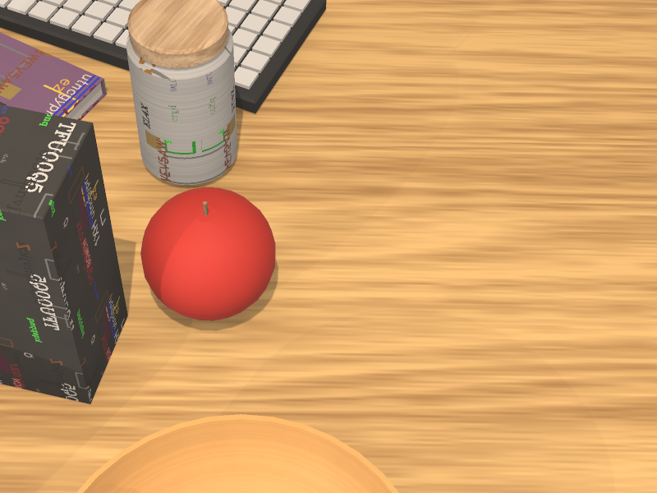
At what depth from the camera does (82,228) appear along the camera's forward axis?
580 millimetres

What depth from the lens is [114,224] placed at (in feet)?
2.439

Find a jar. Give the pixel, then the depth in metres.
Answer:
(183, 88), 0.689 metres

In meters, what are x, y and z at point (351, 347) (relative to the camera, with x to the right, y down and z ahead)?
(0.015, 0.063, 0.690)

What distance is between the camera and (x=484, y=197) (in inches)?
30.35

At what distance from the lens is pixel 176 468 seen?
0.604 m

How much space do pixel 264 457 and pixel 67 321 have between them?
0.130 m

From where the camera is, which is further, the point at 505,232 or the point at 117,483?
the point at 505,232

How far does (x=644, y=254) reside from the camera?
74.5 cm

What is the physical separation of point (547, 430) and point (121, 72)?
0.413 m

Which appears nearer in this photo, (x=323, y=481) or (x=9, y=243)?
(x=9, y=243)

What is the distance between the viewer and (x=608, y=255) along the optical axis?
74.3cm

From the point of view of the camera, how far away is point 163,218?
659 mm

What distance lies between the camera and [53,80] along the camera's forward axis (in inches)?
31.61

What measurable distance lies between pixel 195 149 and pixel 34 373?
7.27 inches

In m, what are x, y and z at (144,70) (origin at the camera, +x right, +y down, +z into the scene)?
(-0.114, -0.109, 0.686)

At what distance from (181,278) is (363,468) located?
15.5 centimetres

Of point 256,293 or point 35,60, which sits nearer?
point 256,293
